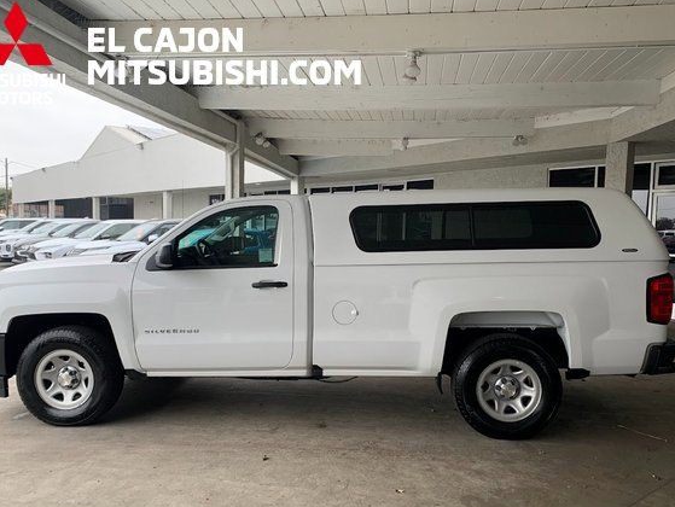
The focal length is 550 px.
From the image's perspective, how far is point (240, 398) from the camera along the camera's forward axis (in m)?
5.51

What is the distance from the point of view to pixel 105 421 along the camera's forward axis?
15.8 ft

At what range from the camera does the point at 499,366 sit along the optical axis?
4.53m

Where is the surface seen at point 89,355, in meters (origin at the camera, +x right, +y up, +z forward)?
(-2.10, -0.86, 4.61)

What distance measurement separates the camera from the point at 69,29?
5.61 metres

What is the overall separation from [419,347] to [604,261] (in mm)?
1601

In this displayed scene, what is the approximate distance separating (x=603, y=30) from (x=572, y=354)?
3.16m

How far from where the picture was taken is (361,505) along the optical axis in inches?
135

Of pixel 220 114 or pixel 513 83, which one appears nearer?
pixel 513 83

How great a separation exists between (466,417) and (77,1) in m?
5.43

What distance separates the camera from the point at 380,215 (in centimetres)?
467

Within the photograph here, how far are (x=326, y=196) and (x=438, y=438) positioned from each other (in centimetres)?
226

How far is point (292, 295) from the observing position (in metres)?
4.53

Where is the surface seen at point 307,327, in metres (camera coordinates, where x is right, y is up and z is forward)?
(-0.25, -0.62, 4.54)

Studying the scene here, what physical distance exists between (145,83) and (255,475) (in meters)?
5.51

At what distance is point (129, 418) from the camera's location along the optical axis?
4907mm

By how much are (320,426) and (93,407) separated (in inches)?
76.5

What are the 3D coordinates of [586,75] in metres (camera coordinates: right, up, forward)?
(3.37, 2.41, 7.59)

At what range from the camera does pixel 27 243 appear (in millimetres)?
18568

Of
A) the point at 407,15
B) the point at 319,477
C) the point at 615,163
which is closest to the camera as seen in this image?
the point at 319,477

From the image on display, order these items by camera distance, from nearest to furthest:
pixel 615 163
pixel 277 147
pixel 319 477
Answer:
pixel 319 477, pixel 615 163, pixel 277 147

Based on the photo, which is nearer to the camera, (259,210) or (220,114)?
(259,210)
